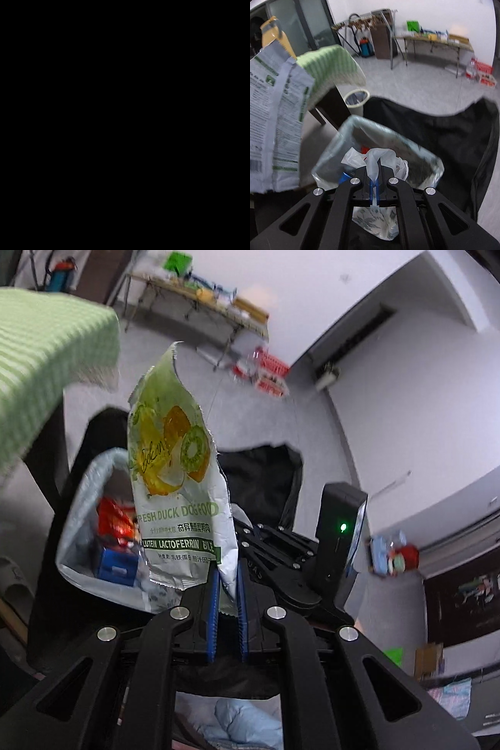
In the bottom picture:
Tell me how far into the scene the open trash bag at (91, 496) sits, measured from the camera.
1: 19.4 centimeters 2: 27.9 centimeters
Answer:
2
Relative to the camera, is the point at (278, 330) farther off than the point at (348, 423)?
1: Yes 2: No
Answer:
2
Depth check: which is nearer the camera, the point at (128, 349) or the point at (332, 573)?
1: the point at (332, 573) 2: the point at (128, 349)
Answer:
1
Tell me if the point at (86, 620) is beyond 57 centimeters from the camera.
1: Yes 2: No
Answer:
2
Is distance camera to the point at (213, 518) smaller than 7.6 centimeters?
1: Yes 2: No
Answer:
2
